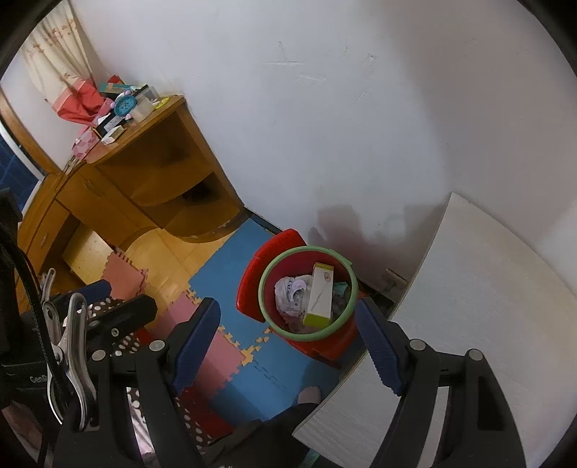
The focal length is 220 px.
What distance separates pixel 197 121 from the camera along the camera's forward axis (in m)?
0.67

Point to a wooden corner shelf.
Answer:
(173, 173)

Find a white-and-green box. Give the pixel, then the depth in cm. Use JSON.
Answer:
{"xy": [319, 295], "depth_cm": 46.2}

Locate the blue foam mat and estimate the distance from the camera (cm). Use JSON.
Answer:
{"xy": [231, 259], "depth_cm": 107.8}

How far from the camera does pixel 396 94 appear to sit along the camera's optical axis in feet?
0.69

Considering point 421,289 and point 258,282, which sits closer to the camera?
point 421,289

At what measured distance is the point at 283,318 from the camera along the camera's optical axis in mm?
553

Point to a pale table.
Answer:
[487, 306]

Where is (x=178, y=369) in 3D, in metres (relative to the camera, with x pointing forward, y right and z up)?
(0.065, -0.040, -0.046)

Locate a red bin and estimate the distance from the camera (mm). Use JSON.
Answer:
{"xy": [252, 281], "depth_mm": 550}

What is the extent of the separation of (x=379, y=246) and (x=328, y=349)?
332mm

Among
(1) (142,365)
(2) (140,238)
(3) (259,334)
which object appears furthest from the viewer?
(2) (140,238)

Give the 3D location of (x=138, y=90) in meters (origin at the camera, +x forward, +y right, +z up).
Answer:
(0.667, -0.683, 0.694)

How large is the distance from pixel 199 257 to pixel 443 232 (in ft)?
3.70

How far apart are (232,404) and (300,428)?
844mm

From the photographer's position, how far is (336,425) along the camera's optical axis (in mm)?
166

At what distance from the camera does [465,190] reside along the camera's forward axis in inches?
9.25

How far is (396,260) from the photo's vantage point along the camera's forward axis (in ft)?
1.69

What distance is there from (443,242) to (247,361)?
0.89 metres

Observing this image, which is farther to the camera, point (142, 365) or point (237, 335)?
point (237, 335)

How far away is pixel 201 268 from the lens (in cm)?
109.5

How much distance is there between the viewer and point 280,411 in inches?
28.72
